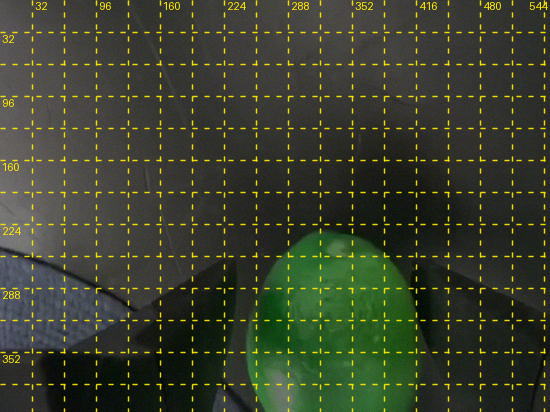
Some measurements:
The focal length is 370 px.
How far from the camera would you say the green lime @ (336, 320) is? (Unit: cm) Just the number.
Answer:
9.2
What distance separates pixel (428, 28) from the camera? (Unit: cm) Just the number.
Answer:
11.4
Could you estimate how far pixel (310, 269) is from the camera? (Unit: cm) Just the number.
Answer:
10.0
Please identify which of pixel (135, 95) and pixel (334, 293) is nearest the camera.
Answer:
pixel (334, 293)
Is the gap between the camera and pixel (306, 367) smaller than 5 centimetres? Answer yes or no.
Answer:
no
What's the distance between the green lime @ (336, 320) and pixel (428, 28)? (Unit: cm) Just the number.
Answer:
9.3
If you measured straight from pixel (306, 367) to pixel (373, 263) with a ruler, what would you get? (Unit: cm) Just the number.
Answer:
3.2
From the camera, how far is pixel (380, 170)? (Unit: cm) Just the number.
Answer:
12.5
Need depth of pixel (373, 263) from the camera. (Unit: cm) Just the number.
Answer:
10.0
